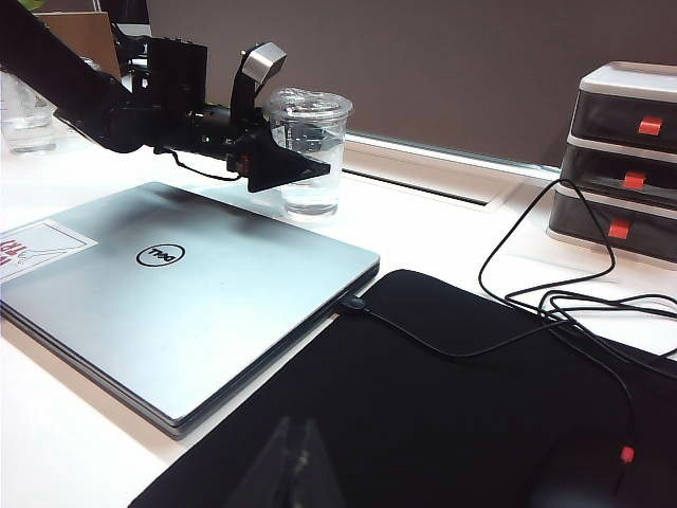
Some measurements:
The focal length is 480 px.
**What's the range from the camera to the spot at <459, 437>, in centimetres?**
Around 27.3 centimetres.

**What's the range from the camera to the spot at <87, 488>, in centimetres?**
Around 25.0 centimetres.

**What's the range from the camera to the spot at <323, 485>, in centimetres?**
Around 8.1 centimetres.

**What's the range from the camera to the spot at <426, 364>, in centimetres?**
Around 32.4 centimetres.

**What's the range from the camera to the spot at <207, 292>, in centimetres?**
Around 37.5 centimetres.

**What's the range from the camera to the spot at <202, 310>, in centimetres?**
Around 35.4 centimetres.

